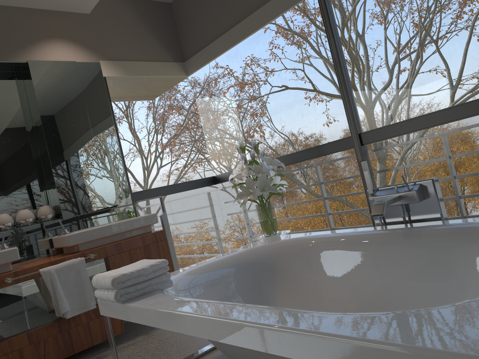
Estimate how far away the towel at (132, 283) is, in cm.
211.2
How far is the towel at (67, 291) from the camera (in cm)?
278.7
